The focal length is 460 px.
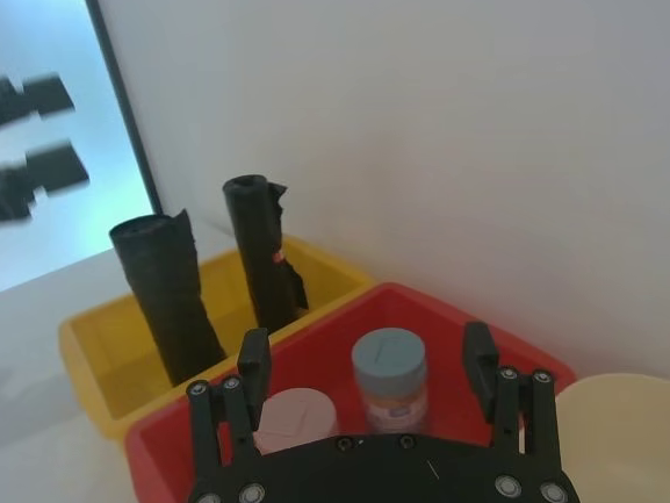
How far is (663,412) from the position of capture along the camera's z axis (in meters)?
0.26

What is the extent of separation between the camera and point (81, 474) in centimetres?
35.6

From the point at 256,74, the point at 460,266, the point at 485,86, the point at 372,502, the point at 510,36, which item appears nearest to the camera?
the point at 372,502

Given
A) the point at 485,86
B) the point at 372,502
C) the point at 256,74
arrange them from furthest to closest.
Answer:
the point at 256,74
the point at 485,86
the point at 372,502

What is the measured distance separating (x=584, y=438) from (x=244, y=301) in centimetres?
36.1

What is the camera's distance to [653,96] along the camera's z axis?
22.8 centimetres

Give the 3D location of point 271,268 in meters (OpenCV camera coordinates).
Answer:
(-0.059, 0.016, 0.428)

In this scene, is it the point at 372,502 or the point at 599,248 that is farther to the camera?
the point at 599,248

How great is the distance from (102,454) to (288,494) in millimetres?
335

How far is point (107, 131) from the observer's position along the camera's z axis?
88.6 centimetres

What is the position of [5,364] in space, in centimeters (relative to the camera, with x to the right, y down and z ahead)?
(-35.1, 12.0, 49.1)

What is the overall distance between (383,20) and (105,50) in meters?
0.69

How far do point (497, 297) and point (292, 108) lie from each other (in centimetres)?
28.1

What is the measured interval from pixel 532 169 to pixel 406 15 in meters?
0.14

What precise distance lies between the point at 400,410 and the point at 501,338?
8.9 cm

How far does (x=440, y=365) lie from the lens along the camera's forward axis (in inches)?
14.52

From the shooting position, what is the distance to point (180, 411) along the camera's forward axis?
1.005ft

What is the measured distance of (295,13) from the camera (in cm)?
41.8

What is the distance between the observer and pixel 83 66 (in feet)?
2.72

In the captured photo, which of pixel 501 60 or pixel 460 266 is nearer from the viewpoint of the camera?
pixel 501 60

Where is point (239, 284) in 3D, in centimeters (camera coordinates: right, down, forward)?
(-10.6, 3.6, 51.5)

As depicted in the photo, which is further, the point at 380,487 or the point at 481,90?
the point at 481,90

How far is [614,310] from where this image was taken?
28.7 centimetres
